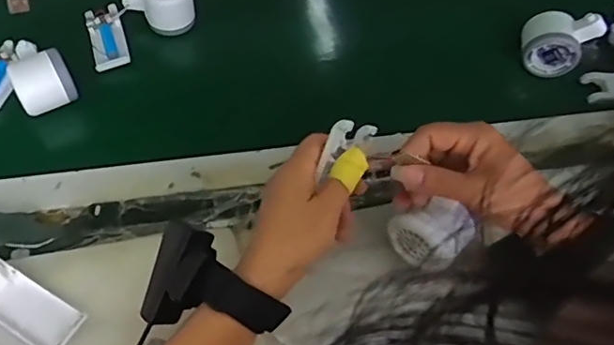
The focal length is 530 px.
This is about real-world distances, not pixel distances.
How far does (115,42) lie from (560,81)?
1.706ft

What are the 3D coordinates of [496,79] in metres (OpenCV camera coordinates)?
(0.235, -0.117, 0.672)

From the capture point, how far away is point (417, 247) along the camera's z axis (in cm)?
43.5

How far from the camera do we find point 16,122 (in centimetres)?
55.9

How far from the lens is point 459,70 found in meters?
0.70

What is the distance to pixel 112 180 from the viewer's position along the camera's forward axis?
507 mm

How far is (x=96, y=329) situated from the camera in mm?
408

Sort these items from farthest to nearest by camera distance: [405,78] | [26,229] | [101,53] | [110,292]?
[405,78] → [101,53] → [26,229] → [110,292]

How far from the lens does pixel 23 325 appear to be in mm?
407

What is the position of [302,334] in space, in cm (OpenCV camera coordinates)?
(-0.4, 12.8, 42.8)

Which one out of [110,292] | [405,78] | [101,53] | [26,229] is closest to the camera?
[110,292]

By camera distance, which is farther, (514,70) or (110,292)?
(514,70)

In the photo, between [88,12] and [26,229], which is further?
[88,12]

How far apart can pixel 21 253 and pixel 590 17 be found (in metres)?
0.62

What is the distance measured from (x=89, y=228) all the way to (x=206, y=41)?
0.29 meters

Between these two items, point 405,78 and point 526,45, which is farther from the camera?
point 405,78

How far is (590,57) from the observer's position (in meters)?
0.65

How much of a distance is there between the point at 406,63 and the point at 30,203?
52.7 cm

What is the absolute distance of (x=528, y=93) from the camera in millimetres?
659

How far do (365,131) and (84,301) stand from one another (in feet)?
0.86

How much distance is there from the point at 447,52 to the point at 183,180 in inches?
15.35

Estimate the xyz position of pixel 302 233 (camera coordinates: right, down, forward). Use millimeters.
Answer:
(-4, 44, 383)

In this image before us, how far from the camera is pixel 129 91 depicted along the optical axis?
60.9 centimetres
